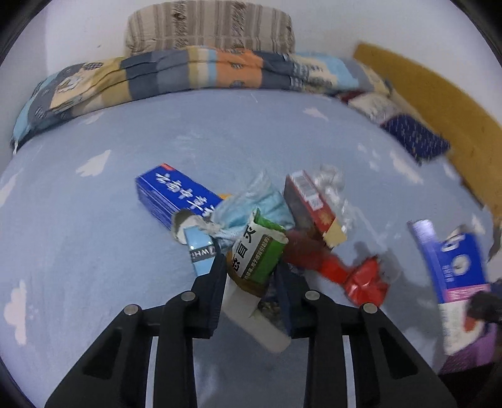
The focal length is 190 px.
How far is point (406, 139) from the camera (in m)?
0.500
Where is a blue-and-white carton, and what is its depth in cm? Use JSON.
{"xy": [164, 190], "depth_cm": 18.8}
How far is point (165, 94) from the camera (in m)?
0.523
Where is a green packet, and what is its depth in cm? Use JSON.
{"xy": [257, 252], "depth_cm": 11.8}
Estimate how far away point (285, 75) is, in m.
0.597
